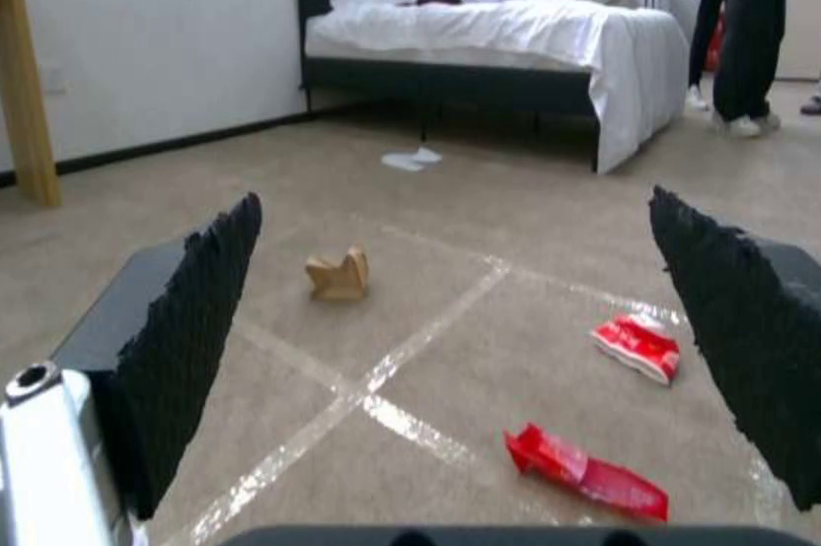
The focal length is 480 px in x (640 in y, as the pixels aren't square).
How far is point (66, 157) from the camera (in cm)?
217.0
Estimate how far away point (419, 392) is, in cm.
88.8
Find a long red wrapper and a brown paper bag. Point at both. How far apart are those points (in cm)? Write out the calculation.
Long red wrapper: pixel (585, 475), depth ≈ 68.4 cm
Brown paper bag: pixel (339, 275), depth ≈ 117.1 cm
Gap in the image plane ≈ 46.3 cm
Depth gap = 117.1 − 68.4 = 48.7 cm
Straight-line distance = √(gap in the image plane² + depth gap²) = √(46.3² + 48.7²) = 67.2 cm
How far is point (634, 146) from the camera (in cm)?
207.3
